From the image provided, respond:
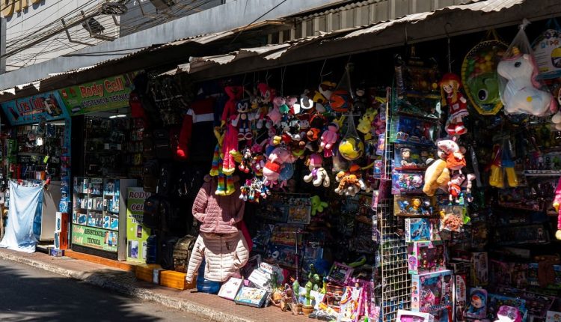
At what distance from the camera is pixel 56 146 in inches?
503

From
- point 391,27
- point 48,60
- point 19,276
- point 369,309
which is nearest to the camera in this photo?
point 391,27

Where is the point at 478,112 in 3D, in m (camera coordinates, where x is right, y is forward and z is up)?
(1.96, 5.16, 0.48)

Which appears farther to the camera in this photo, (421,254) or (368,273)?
(368,273)

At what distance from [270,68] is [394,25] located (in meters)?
2.22

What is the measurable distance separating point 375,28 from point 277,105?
2111mm

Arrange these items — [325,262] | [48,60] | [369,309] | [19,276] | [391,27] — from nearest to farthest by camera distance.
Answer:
[391,27]
[369,309]
[325,262]
[19,276]
[48,60]

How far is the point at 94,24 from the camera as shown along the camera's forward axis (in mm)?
14031

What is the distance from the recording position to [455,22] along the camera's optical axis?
4.67m

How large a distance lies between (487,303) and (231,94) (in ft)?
13.6

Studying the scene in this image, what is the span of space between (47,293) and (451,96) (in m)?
6.68

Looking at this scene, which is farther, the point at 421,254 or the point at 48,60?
the point at 48,60

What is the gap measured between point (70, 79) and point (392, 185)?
7287mm

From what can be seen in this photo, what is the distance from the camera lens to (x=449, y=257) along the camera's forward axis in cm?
574

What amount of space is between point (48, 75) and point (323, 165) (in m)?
9.74

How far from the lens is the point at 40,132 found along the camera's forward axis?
41.8 ft

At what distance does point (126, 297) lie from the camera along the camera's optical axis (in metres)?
8.07

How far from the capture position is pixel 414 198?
5215mm

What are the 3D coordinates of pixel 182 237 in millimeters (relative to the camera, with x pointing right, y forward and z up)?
(-1597, 8531, -1242)

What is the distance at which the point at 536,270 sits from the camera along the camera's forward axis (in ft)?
17.8

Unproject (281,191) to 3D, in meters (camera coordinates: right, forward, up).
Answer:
(0.02, 7.46, -0.43)

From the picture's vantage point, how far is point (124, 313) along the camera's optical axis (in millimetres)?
7082
